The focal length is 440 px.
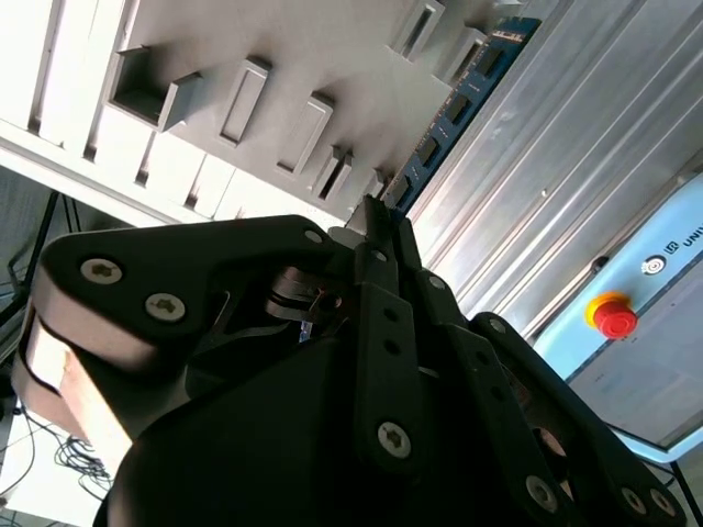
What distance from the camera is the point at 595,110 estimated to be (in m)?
0.307

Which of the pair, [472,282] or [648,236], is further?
[472,282]

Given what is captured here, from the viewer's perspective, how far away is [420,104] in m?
0.299

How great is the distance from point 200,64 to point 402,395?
0.280 meters

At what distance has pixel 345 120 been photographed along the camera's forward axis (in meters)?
0.304

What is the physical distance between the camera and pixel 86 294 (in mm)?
70

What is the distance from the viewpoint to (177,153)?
1.058ft

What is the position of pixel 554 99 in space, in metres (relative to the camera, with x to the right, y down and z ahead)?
(0.143, -0.113, 0.302)

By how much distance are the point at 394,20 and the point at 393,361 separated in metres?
0.255

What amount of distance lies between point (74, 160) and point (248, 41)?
0.542ft

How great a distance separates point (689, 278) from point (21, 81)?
1.702 ft

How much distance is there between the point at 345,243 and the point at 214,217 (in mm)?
244

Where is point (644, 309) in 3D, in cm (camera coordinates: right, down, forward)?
(24.4, 4.1, 35.8)

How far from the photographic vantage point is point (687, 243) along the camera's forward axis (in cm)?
32.3

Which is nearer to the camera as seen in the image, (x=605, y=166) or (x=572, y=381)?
(x=605, y=166)

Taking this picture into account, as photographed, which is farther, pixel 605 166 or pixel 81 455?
pixel 81 455

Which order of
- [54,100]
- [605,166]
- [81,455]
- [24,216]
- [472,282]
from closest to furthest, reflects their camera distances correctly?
[54,100], [605,166], [472,282], [24,216], [81,455]

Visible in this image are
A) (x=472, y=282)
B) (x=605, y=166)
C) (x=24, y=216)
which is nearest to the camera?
(x=605, y=166)

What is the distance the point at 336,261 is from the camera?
122mm

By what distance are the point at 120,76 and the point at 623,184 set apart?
0.361 m

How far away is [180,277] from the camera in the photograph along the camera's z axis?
83 mm

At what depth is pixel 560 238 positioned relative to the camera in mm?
358

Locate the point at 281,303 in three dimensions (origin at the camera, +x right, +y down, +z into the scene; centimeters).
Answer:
(-1.8, 1.2, 11.5)
